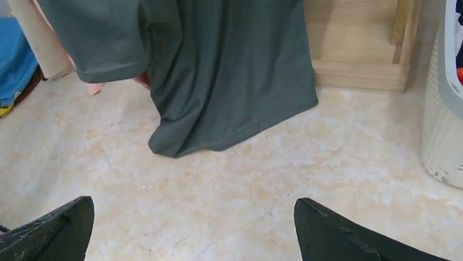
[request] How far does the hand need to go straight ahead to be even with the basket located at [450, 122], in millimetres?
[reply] approximately 169 mm
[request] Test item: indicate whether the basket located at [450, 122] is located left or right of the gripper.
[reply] right
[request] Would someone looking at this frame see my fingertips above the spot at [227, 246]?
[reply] yes
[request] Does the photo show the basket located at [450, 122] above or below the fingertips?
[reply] above
